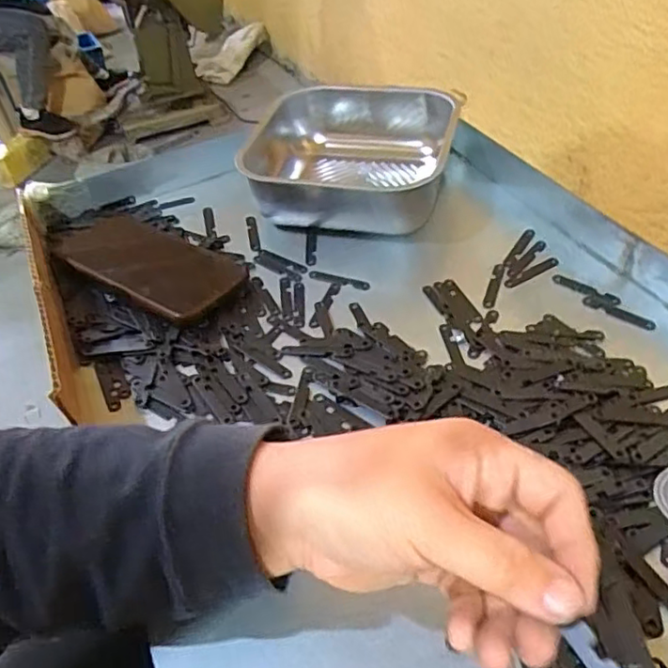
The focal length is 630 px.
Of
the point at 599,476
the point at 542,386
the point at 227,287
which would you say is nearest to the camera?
the point at 599,476

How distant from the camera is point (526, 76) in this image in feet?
5.181

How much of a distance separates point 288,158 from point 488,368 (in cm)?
34.1

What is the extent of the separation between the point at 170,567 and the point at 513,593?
0.142 meters

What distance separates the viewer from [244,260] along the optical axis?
20.95 inches

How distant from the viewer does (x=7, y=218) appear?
2043 mm

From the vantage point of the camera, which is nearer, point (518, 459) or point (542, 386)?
point (518, 459)

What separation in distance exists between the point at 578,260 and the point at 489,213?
98 millimetres

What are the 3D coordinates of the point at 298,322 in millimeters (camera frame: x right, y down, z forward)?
(-27, -9, 472)

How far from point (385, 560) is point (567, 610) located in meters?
0.063

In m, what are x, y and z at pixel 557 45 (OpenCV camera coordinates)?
(0.536, -0.691, 1.473)

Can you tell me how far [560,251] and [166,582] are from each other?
1.256ft

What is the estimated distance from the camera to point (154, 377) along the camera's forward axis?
0.440 meters

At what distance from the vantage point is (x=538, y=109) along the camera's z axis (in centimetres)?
155.5

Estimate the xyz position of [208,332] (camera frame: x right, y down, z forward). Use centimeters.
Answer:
(-9.2, -0.2, 46.2)

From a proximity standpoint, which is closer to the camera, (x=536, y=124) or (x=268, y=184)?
(x=268, y=184)

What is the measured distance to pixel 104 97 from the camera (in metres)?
2.535

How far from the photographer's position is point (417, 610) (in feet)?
1.020

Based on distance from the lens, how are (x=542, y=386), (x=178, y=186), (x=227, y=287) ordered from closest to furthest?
(x=542, y=386) → (x=227, y=287) → (x=178, y=186)

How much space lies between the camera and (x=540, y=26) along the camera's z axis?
151.0 cm

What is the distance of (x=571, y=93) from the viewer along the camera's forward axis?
1.449 m

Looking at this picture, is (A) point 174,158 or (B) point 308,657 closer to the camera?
(B) point 308,657

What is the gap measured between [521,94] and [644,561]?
5.032 feet
